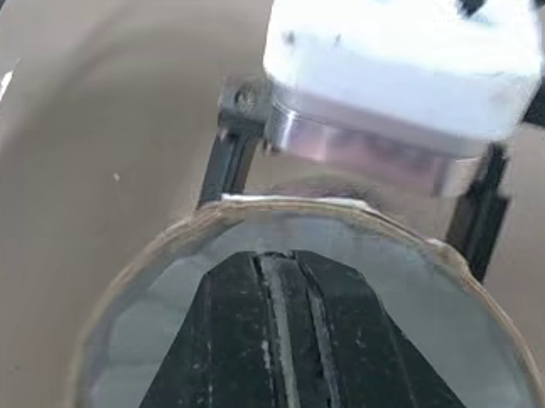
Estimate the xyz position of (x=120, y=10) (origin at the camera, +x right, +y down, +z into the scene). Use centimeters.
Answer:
(-8.1, -10.3, 34.7)

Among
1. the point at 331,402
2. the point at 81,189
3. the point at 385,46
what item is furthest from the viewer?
the point at 81,189

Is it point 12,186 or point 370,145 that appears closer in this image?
point 370,145

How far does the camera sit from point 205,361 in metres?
0.07

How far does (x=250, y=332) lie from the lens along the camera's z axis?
0.07m

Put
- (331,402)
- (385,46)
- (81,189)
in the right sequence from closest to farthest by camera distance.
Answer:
(331,402) → (385,46) → (81,189)

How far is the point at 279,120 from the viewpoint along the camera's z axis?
0.451 ft

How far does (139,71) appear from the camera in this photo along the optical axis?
322 mm

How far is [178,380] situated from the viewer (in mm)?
65

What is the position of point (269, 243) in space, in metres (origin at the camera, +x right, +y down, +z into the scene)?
(-0.001, 0.007, 0.115)

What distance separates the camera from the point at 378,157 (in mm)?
136

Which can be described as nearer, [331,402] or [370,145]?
[331,402]

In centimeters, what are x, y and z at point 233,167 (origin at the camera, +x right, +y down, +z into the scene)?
(-1.1, -1.0, 17.9)

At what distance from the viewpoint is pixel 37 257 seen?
0.26 metres

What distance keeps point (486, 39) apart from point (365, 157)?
31mm

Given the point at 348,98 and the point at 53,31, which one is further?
the point at 53,31

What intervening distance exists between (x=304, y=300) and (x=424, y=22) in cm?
7.1

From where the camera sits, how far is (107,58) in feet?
1.07

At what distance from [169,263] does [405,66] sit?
0.06 metres

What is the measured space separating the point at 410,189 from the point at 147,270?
58mm

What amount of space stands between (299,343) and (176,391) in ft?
0.04

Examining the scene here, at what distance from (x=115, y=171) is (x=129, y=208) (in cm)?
2.1

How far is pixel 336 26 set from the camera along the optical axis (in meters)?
0.12
